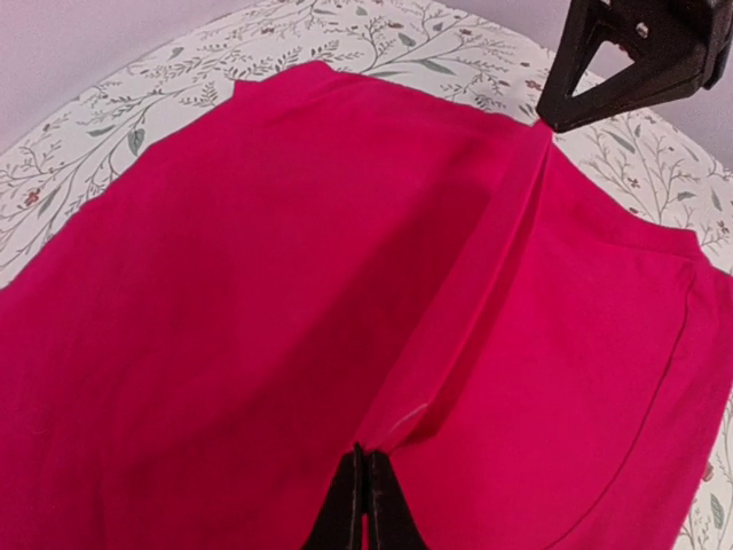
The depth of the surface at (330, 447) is 0.144 m.
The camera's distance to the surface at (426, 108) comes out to 0.252 m.
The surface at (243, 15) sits 0.351 m from the camera.
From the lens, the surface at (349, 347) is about 0.166 m away.
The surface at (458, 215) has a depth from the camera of 0.205 m.
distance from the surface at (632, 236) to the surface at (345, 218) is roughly 0.176 m
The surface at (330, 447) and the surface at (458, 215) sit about 0.133 m from each other.
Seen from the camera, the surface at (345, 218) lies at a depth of 0.202 m.
